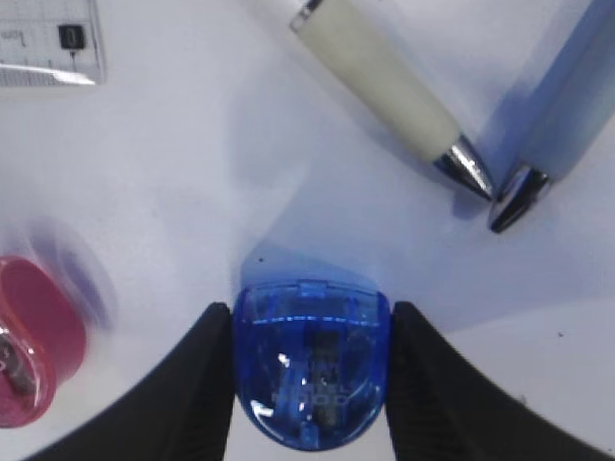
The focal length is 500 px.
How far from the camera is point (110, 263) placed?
0.424 feet

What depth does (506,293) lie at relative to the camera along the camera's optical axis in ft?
0.407

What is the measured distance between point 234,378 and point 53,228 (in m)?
0.060

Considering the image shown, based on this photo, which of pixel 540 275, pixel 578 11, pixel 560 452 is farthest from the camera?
pixel 540 275

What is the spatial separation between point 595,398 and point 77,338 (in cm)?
13.6

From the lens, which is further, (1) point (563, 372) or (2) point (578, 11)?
(1) point (563, 372)

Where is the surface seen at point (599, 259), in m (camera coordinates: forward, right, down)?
(0.118, 0.069, 0.007)

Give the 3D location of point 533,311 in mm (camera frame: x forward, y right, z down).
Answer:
(125, 56, 20)

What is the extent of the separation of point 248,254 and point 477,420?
6.9cm

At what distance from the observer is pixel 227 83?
109mm

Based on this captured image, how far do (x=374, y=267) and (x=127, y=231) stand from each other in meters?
0.062

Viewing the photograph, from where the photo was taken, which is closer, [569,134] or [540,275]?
[569,134]

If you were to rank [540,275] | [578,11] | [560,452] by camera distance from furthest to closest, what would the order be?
1. [540,275]
2. [578,11]
3. [560,452]

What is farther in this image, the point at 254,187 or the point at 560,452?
the point at 254,187

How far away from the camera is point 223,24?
10.4 centimetres

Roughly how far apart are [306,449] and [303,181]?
0.196 feet

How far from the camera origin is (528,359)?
0.430ft

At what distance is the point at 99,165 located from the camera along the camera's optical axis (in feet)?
0.389

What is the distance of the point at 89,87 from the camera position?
11.1cm

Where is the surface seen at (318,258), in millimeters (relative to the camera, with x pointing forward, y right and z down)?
(124, 3, 7)

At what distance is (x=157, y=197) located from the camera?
12.1cm

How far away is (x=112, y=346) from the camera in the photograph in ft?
0.458

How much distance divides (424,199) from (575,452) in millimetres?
63
